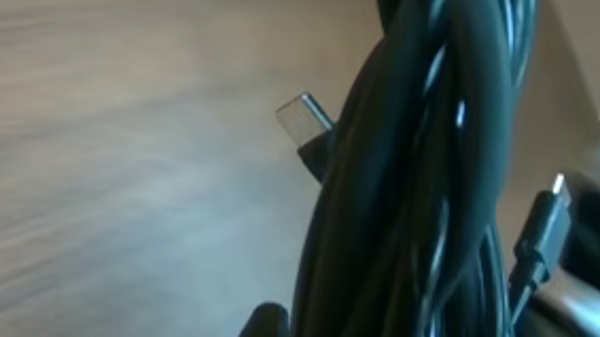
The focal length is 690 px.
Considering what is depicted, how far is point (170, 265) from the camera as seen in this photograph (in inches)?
14.54

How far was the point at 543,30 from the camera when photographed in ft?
2.606

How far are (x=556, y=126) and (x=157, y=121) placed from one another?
51.5 centimetres

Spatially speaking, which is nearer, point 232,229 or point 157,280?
point 157,280

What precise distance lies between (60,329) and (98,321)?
19mm

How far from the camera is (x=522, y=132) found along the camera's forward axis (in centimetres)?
68.5

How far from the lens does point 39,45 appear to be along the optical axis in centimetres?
34.4

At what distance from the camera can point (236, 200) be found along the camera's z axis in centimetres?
40.9

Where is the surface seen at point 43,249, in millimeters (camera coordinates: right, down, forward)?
(-117, 36, 325)

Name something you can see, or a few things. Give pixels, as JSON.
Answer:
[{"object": "silver-tipped plug", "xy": [300, 113]}]

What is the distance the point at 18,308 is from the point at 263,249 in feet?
0.481

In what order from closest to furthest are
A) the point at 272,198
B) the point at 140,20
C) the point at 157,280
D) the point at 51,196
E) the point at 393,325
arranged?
the point at 393,325
the point at 51,196
the point at 157,280
the point at 140,20
the point at 272,198

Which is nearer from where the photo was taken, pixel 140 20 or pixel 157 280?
pixel 157 280

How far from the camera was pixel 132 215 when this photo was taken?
36.1 centimetres

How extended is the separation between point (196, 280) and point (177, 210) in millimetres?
39

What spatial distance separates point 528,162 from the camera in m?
0.677

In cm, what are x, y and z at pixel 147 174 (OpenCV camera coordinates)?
(-8.1, 0.3, 37.1)

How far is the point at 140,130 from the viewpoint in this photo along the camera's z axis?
1.226 ft
